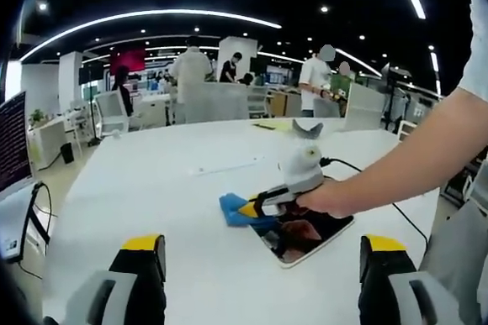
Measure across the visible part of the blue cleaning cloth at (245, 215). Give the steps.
Actual span ≈ 12.1 cm
Edges: (219, 204), (270, 227)
Apparent span = √((270 - 219)² + (227 - 204)²) = 56 px
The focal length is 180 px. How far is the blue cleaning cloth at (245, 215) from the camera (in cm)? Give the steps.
Distance from the camera = focal length · actual span / apparent span = 180 · 12.1 / 56 = 38.9 cm
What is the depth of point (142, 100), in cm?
215.7
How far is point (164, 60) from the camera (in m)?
5.28
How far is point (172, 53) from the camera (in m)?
5.25
